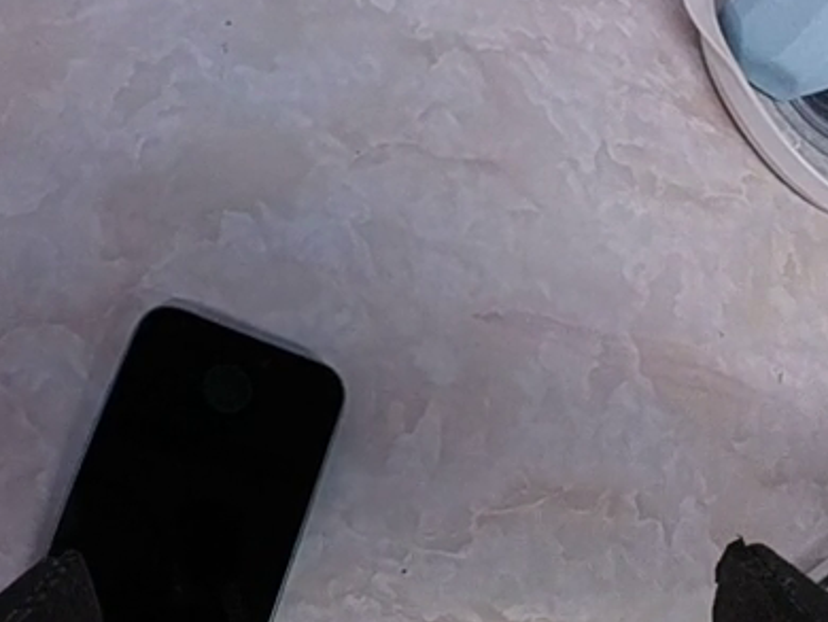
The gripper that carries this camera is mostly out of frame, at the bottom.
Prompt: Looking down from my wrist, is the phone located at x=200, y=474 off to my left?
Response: yes

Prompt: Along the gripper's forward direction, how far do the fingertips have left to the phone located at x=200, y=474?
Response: It's 10.0 cm.

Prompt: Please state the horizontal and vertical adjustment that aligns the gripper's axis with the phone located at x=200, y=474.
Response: Go 5.9 cm to the left and 7.4 cm down.

